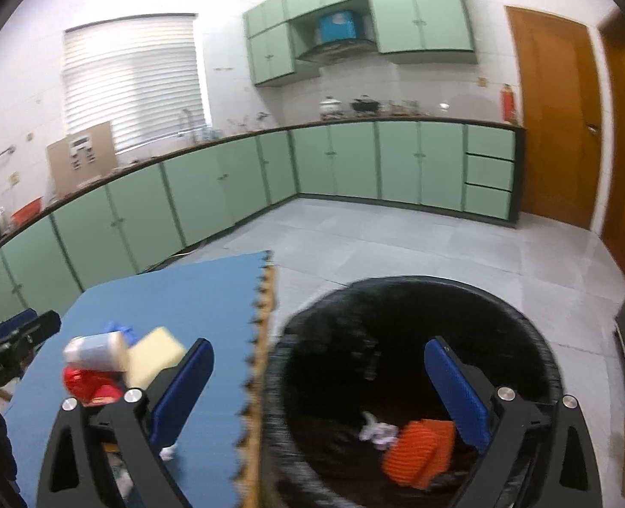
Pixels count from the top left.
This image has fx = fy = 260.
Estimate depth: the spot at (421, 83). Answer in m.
1.93 m
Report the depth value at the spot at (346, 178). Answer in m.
2.33 m
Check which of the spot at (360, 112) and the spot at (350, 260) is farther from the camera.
the spot at (360, 112)
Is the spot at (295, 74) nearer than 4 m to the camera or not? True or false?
true
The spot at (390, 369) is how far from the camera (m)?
0.38 m
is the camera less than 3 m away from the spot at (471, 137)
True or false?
true
